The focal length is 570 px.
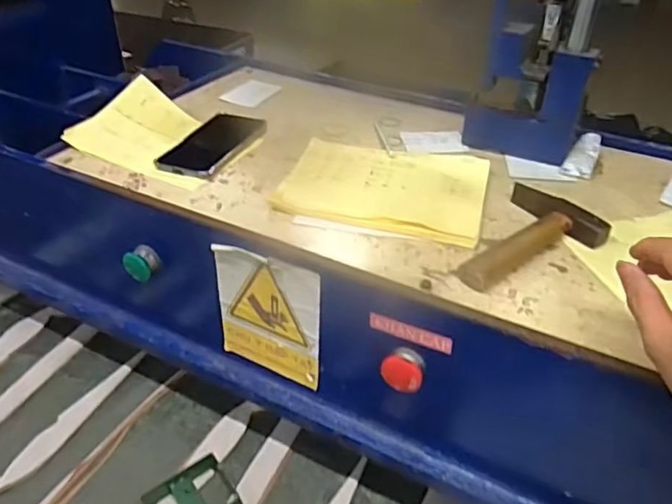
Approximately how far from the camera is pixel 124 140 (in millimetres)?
745

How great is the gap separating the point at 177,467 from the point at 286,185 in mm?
376

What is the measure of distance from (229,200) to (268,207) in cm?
4.8

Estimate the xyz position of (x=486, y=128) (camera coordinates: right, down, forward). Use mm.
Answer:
(202, -167, 760)

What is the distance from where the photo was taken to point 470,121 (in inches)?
30.19

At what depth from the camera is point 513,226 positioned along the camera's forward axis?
24.01 inches

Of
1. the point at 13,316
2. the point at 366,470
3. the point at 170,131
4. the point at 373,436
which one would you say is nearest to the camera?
the point at 373,436

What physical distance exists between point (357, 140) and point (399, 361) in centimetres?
34.5

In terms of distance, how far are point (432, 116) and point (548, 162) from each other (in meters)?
0.200

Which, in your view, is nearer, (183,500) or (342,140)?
(183,500)

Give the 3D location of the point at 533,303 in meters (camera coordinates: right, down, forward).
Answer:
(0.179, 0.047, 0.510)

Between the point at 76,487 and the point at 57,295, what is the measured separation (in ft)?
0.848

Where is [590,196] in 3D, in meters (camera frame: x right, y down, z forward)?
(0.301, -0.065, 0.665)

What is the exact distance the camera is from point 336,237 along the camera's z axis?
58.8cm

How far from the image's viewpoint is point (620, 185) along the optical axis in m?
0.684

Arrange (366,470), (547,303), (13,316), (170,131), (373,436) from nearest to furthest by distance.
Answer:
(547,303) < (373,436) < (366,470) < (170,131) < (13,316)

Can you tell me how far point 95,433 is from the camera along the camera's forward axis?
750mm

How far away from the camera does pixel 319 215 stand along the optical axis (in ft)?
2.018

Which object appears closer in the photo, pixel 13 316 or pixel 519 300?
pixel 519 300

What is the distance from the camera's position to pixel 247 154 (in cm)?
73.1

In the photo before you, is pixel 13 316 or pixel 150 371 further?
pixel 13 316

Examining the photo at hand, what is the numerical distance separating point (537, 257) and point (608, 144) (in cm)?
29.6

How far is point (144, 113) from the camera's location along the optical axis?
30.79 inches
